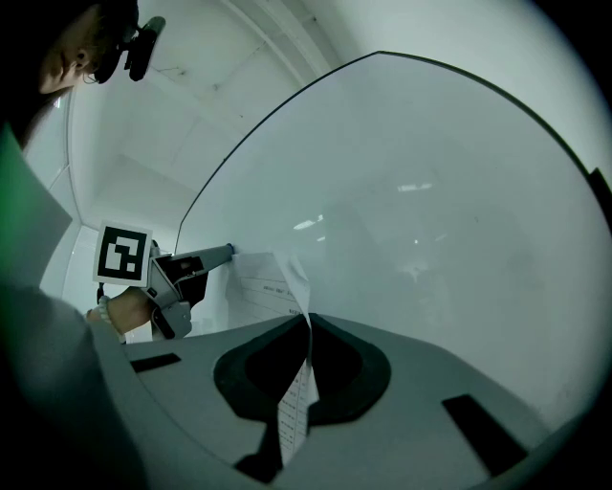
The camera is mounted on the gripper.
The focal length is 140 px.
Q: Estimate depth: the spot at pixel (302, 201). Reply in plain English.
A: The range from the camera to the spot at pixel (302, 201) is 15.8 cm.
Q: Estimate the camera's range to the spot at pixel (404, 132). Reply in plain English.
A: Looking through the camera, the spot at pixel (404, 132) is about 11.0 cm away.
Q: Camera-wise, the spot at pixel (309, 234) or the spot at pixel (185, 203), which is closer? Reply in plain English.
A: Comparing how far the spot at pixel (309, 234) and the spot at pixel (185, 203) are from the camera, the nearer is the spot at pixel (309, 234).
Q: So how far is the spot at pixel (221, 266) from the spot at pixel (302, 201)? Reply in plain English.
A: The distance of the spot at pixel (221, 266) from the spot at pixel (302, 201) is about 18.3 cm.
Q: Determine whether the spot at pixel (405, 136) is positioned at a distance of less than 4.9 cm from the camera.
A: No
